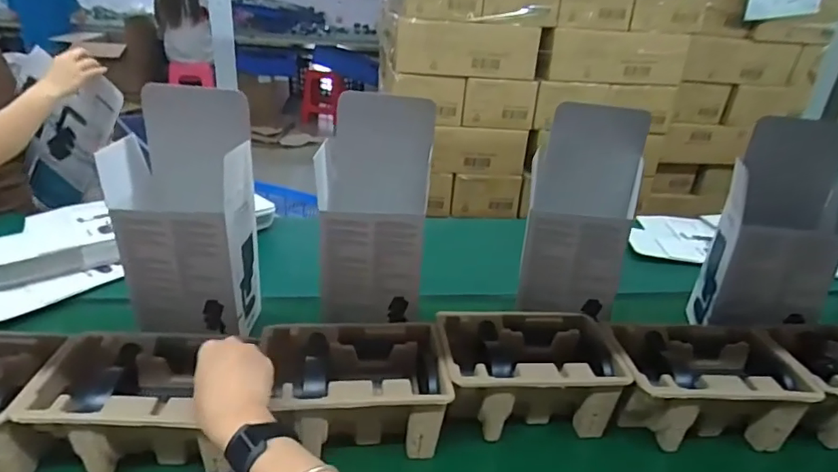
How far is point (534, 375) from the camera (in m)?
0.65
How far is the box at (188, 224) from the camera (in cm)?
75.8
